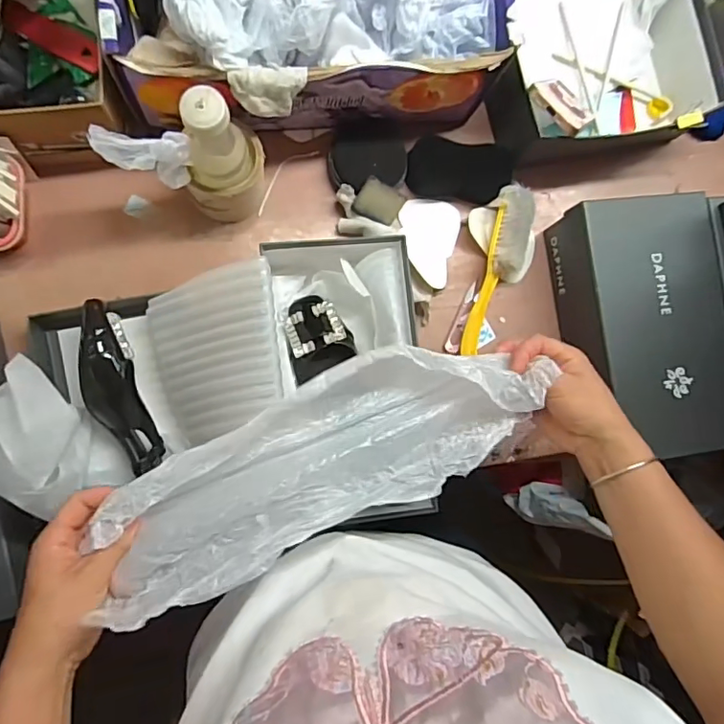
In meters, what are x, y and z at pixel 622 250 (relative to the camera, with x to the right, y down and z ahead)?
(0.290, -0.124, 0.603)

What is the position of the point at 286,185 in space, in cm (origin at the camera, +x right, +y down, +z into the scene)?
(-9.3, -21.9, 67.0)

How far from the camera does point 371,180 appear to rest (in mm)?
627

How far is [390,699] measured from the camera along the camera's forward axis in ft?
0.880

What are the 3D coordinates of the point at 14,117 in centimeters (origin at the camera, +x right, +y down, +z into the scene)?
(-35.2, -24.8, 54.8)

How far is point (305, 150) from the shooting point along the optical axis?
2.189 ft

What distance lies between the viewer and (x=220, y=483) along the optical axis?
0.444 metres

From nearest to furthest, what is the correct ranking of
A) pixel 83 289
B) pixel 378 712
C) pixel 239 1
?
pixel 378 712
pixel 239 1
pixel 83 289

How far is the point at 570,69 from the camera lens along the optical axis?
69.6cm

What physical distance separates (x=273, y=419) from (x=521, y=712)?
25.5 centimetres

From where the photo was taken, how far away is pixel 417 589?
385mm

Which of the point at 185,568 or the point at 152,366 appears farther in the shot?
the point at 152,366

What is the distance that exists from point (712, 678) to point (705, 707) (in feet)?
0.074

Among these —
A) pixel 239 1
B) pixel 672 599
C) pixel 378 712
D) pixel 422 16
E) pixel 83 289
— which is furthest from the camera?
pixel 83 289

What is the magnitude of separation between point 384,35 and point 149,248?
1.140 feet

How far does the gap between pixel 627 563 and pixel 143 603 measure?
0.378m

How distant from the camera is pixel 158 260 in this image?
638 millimetres

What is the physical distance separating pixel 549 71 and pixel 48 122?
0.596m

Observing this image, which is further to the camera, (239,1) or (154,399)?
(154,399)

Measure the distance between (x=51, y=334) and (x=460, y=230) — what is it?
49.1 cm

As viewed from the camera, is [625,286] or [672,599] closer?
[672,599]

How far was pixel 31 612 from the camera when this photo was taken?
0.374m

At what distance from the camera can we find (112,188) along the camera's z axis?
624mm
